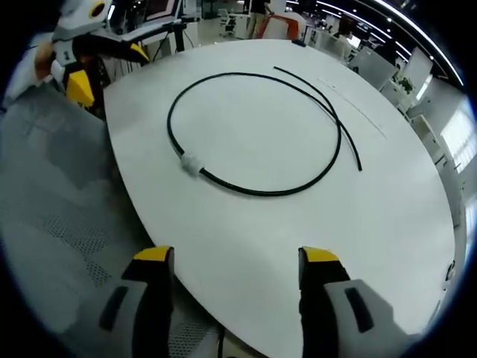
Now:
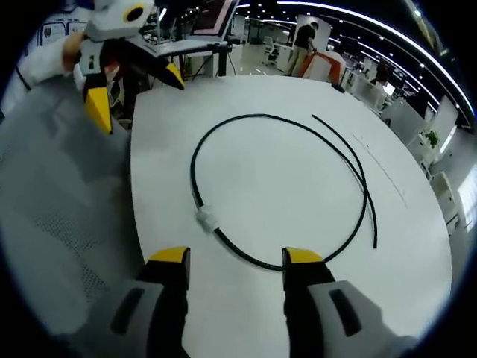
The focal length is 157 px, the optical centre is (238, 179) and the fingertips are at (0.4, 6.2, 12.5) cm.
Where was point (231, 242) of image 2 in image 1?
[217, 178]
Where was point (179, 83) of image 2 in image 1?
[144, 58]
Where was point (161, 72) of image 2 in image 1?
[126, 53]
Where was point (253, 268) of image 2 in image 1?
[243, 198]
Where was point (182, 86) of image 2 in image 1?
[146, 61]
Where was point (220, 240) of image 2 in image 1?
[207, 178]
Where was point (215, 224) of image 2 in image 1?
[199, 165]
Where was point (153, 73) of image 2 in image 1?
[120, 55]
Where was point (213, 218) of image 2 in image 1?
[196, 160]
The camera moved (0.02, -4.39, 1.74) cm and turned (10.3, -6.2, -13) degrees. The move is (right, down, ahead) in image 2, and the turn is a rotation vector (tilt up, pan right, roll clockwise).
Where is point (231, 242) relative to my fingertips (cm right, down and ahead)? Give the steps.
Match in image 1: (217, 178)
Lens distortion: too large to triangulate
Depth by eye ≈ 17.2 cm
Right of the camera ≈ -0.9 cm
Down from the camera ≈ 7.3 cm
From the fingertips = (right, down, depth) - fingertips = (-0.9, 7.3, 17.2) - (0.4, 6.2, 12.5) = (-1.3, 1.1, 4.7) cm
Would closing now pinch that exact spot? no
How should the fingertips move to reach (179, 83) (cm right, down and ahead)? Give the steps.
Match in image 1: (144, 58)
Lens distortion: too large to triangulate
Depth by eye ≈ 19.1 cm
Right of the camera ≈ -8.8 cm
Down from the camera ≈ -14.2 cm
From the fingertips = (right, down, depth) - fingertips = (-8.8, -14.2, 19.1) - (0.4, 6.2, 12.5) = (-9.2, -20.4, 6.6) cm
Would closing now pinch that exact spot? no
